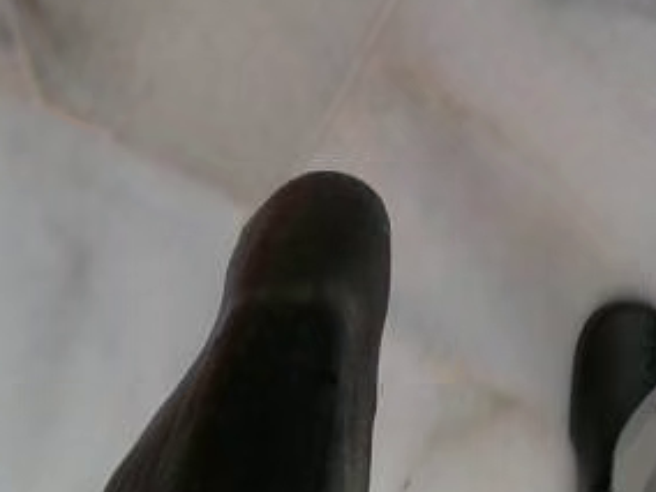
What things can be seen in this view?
There are two dark, rounded shapes that may be gripper fingers, a bit of something pale at the right edge, and a pale, marble-like surface.
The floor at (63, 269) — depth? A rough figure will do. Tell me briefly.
About 66 centimeters.
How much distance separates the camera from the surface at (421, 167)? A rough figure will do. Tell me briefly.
Approximately 62 centimeters.
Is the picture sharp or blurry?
The picture is blurry, with soft edges and little fine detail.
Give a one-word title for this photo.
Gripper
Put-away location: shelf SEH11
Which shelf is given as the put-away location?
The put-away location is shelf SEH11.
